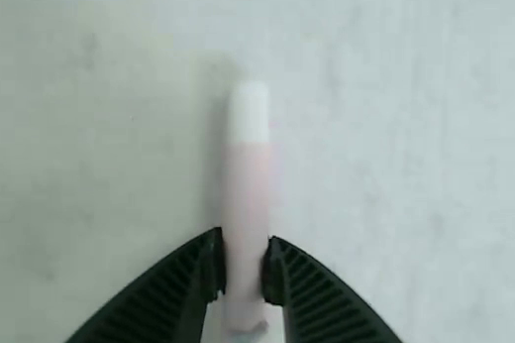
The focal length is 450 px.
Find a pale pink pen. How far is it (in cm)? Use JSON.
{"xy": [247, 158], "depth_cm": 13.3}
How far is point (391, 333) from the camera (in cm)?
9.0
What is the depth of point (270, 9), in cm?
13.7
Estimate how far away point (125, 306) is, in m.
0.097
